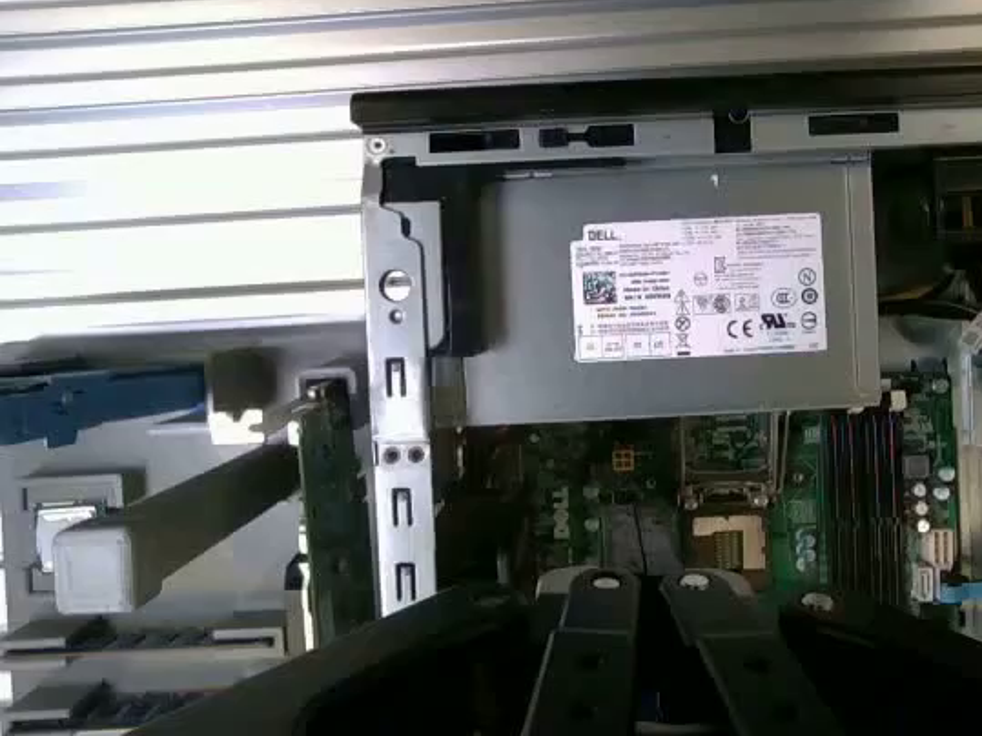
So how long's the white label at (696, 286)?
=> I'd put the white label at (696, 286) at 3.0 inches.
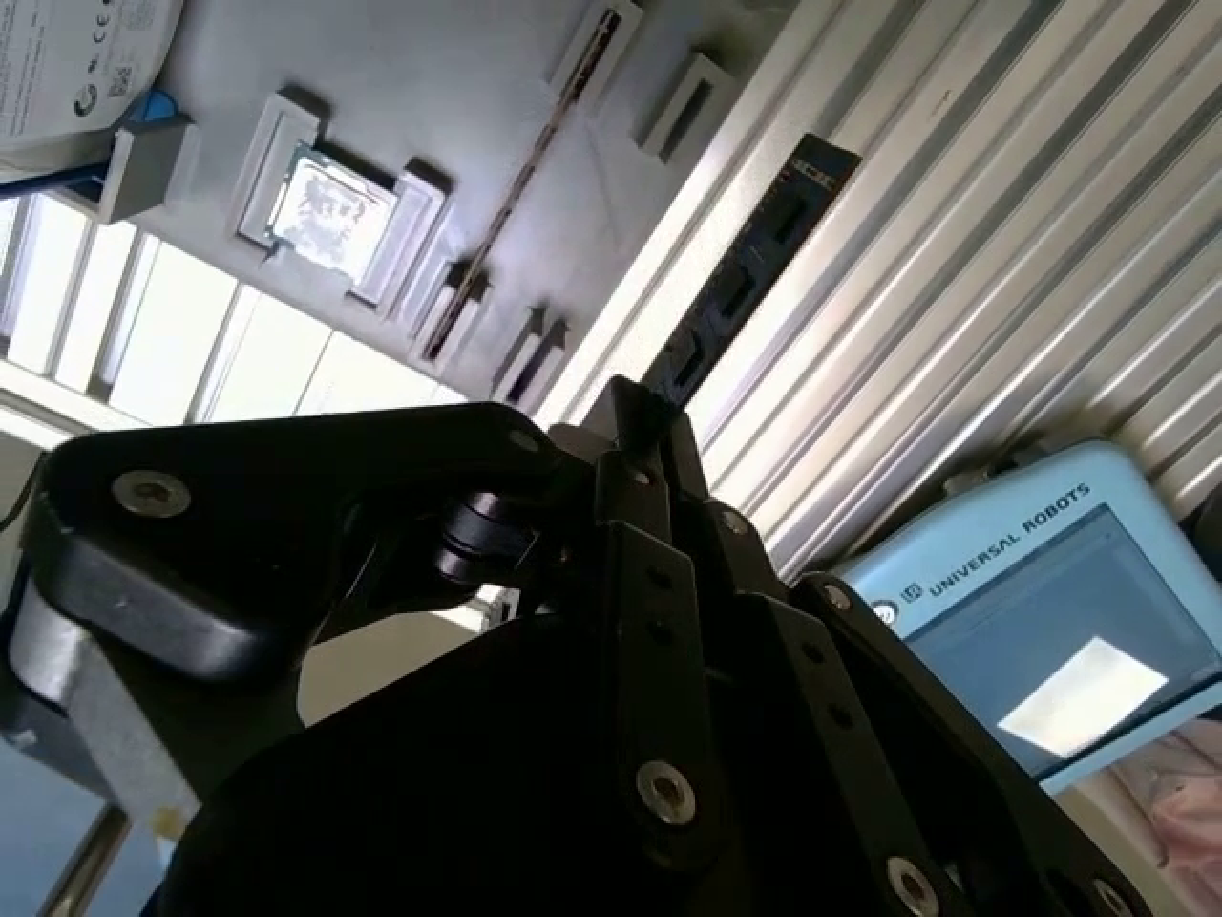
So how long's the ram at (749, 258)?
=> I'd put the ram at (749, 258) at 2.1 inches.
